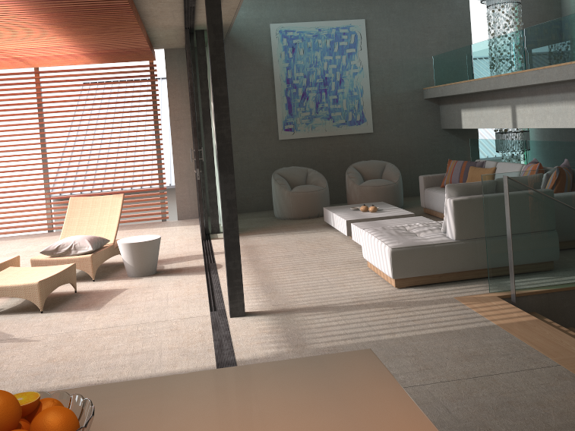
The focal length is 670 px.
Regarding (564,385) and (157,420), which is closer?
(157,420)

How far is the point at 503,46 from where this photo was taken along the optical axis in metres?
9.30

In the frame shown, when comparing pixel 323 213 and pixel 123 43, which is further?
pixel 323 213

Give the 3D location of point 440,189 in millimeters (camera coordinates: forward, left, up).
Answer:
(9611, -2201, 376)

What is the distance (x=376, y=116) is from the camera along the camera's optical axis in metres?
12.0

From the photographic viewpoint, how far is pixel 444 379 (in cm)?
395

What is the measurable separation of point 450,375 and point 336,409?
8.76ft

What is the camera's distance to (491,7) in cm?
1196

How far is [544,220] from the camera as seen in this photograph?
18.4ft

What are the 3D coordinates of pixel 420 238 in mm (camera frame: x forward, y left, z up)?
(6107, -1201, -206)

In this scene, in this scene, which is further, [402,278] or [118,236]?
[118,236]

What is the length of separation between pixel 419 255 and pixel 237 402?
4.50 meters

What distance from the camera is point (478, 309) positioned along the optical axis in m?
5.20

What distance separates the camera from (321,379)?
66.2 inches

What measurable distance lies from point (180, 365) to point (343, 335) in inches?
45.1

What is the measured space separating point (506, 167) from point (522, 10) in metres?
4.78

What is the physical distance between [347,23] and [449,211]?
664cm

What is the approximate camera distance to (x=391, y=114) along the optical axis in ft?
39.5

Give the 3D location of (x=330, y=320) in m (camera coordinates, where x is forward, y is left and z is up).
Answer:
(5.22, -0.33, -0.79)

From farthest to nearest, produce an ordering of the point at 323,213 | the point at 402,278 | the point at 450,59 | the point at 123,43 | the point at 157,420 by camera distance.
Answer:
the point at 450,59, the point at 323,213, the point at 123,43, the point at 402,278, the point at 157,420

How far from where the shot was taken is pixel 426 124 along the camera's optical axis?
12.2 meters

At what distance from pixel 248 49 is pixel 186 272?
17.7ft

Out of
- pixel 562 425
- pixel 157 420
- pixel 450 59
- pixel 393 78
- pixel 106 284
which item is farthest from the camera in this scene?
pixel 393 78
